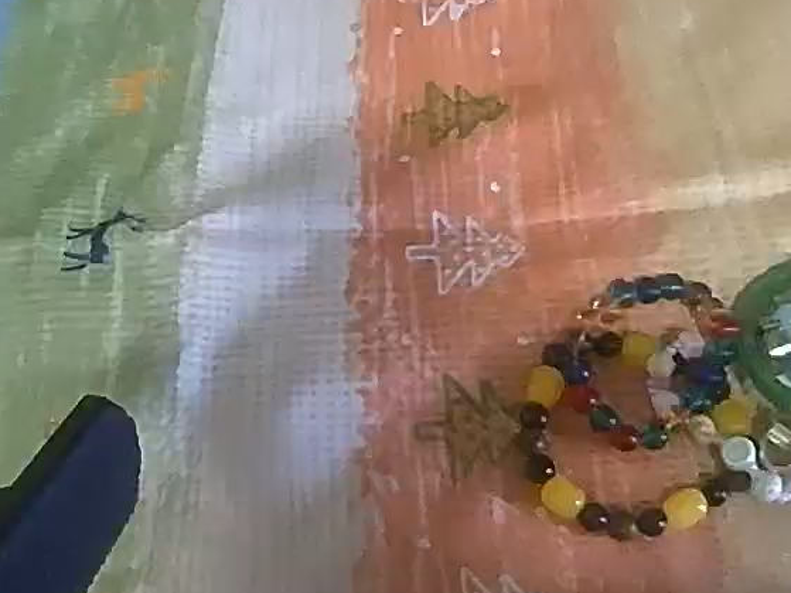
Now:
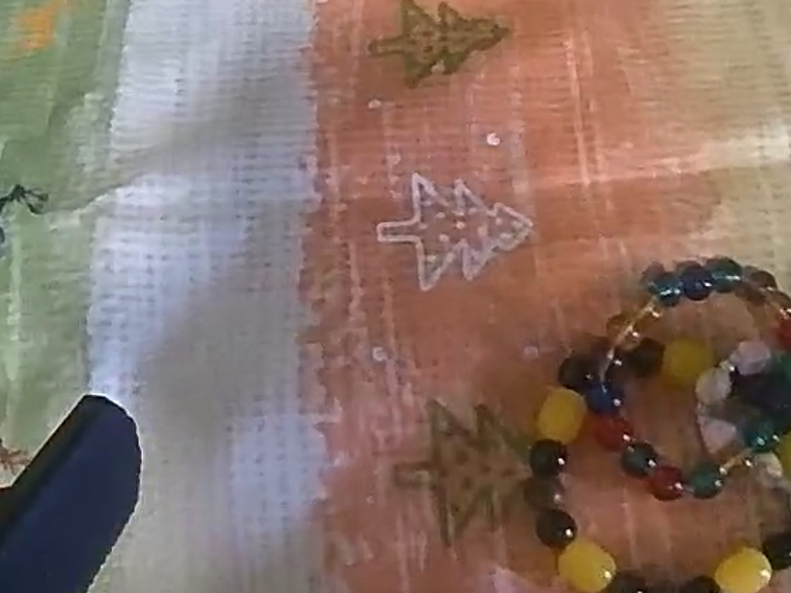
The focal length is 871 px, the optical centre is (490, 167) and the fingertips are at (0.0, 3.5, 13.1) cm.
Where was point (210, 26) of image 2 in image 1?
[275, 97]
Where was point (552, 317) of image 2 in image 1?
[538, 316]
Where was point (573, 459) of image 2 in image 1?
[553, 419]
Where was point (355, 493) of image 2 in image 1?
[385, 442]
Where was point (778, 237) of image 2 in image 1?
[714, 259]
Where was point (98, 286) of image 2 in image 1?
[187, 288]
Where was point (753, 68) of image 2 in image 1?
[698, 134]
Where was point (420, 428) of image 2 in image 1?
[436, 395]
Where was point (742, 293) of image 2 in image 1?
[684, 299]
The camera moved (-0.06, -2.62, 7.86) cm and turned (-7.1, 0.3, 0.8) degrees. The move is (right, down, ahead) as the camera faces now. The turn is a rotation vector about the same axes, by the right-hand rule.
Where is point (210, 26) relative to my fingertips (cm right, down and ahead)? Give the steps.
Same point in image 1: (275, 97)
Lens distortion: too large to triangulate
Depth by eye ≈ 27.9 cm
Right of the camera ≈ -9.4 cm
Down from the camera ≈ -4.7 cm
From the fingertips = (right, down, depth) - fingertips = (-9.4, -4.7, 27.9) - (0.0, 3.5, 13.1) = (-9.4, -8.2, 14.8) cm
Between the fingers? no
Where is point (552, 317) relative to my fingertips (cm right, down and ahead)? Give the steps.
Same point in image 1: (538, 316)
Lens distortion: small
Corrected for the turn = (538, 316) rotated by (7.1, -0.3, -0.8) degrees = (534, 206)
Disparity in y = 206 - 317 = -111 px
Pixels from centre = 206 - 167 = 39 px
Depth = (focal length × move down - pixels from centre × move ahead) / disparity = (871 × (-2.62) - 39 × 7.86) / (-111) = (-2282.02 - 306.54) / (-111) = -2588.56 / (-111) = 23.3 cm
Right of the camera = (x - centre x) × depth / focal length = (552 - 490) × 23.3 / 871 = 1.7 cm
Down from the camera = (y - centre y) × depth / focal length = (317 - 167) × 23.3 / 871 = 4.0 cm
From the fingertips = (right, down, depth) - fingertips = (1.7, 4.0, 23.3) - (0.0, 3.5, 13.1) = (1.7, 0.5, 10.2) cm
Between the fingers? no
